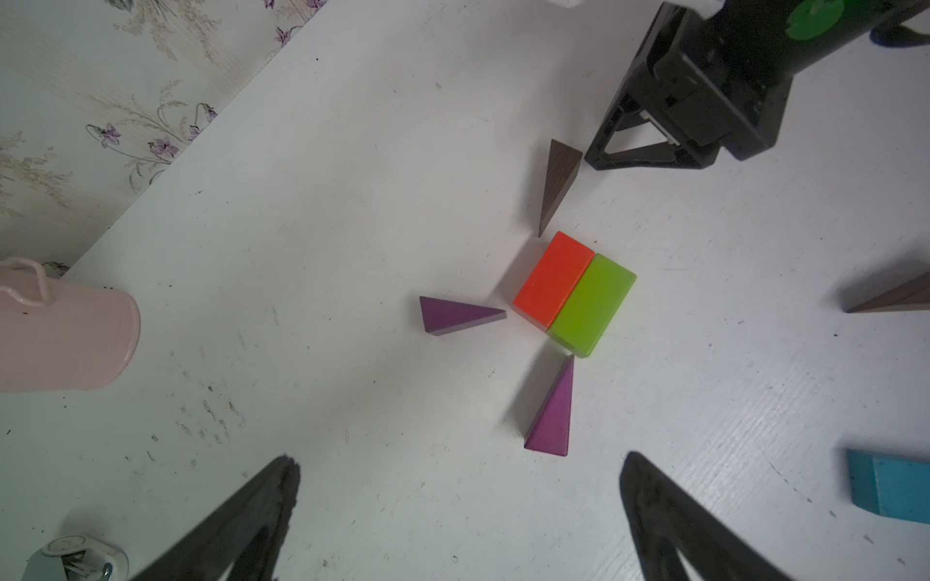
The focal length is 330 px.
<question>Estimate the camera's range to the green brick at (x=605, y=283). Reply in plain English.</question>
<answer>The range from the camera to the green brick at (x=605, y=283) is 8.5 inches.</answer>
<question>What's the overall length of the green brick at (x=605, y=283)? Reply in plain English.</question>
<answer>The actual length of the green brick at (x=605, y=283) is close to 2.4 inches.</answer>
